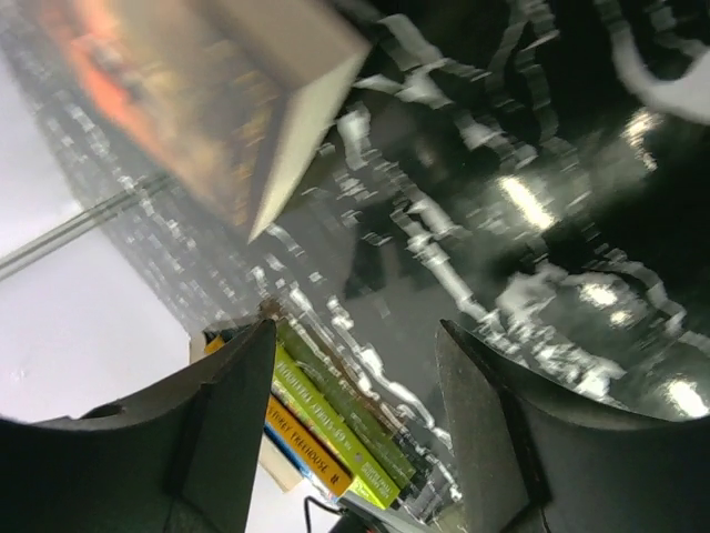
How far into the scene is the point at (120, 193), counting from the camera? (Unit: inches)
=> Estimated at 20 inches.
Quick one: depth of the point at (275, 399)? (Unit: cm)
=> Maybe 42 centimeters.
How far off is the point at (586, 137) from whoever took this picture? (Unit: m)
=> I'd estimate 0.10 meters.
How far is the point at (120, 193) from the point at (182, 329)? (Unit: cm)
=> Roughly 50 centimeters in a straight line.
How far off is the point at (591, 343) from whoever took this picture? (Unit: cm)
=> It's about 13 centimeters away.
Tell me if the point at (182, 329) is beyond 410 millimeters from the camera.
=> yes
